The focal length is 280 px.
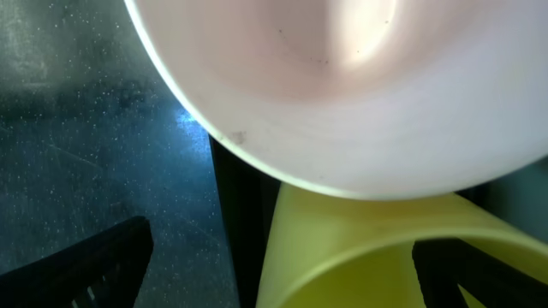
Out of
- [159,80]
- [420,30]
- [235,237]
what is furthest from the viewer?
[235,237]

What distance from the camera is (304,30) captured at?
0.12m

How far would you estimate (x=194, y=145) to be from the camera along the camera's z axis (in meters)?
0.14

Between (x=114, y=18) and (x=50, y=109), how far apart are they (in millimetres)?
58

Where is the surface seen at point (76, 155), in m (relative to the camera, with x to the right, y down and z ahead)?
(-0.101, 0.000, 0.145)

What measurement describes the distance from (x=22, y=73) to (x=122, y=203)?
0.257 feet

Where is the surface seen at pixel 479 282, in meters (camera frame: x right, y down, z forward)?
(0.053, 0.032, 0.068)

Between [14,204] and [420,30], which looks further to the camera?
[14,204]

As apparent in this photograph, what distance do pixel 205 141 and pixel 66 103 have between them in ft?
0.23

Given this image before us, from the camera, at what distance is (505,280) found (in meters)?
0.06

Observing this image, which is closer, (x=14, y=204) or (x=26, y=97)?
(x=26, y=97)

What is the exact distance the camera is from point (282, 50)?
11.7 cm

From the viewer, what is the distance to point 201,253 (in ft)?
0.54

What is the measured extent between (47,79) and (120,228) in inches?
3.71

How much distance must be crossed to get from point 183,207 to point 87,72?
0.08 metres

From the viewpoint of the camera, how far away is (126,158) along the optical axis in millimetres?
144

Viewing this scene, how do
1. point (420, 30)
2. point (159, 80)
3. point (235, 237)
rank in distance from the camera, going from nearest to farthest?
point (420, 30)
point (159, 80)
point (235, 237)

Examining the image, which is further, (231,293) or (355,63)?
(231,293)

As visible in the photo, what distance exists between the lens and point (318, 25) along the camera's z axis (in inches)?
4.61

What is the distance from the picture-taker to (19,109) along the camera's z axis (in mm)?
138

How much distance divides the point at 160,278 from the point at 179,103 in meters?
0.11

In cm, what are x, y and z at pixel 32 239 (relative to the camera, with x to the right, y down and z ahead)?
(-14.4, 5.2, 16.8)

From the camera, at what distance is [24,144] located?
0.14 m
